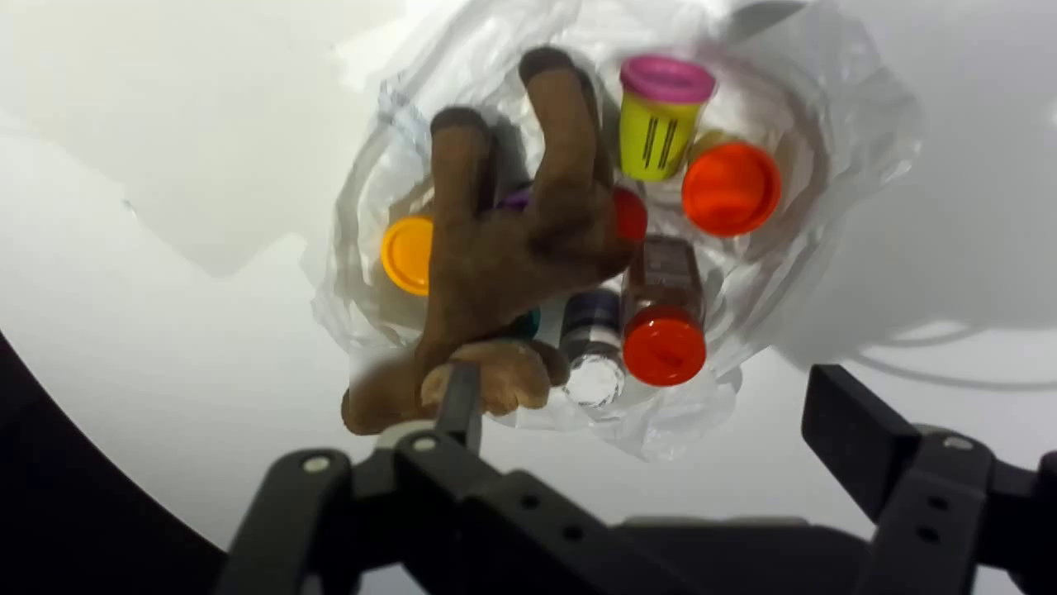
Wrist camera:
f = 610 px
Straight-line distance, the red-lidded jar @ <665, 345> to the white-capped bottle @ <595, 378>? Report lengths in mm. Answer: 61mm
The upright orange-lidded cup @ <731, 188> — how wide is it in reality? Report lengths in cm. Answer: 5.3cm
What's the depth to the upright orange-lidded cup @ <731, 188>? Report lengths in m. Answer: 0.332m
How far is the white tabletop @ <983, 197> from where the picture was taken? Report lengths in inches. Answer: 14.5in
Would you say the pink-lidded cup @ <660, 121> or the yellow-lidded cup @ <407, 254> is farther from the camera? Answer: the yellow-lidded cup
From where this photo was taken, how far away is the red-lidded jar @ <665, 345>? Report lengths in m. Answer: 0.328m
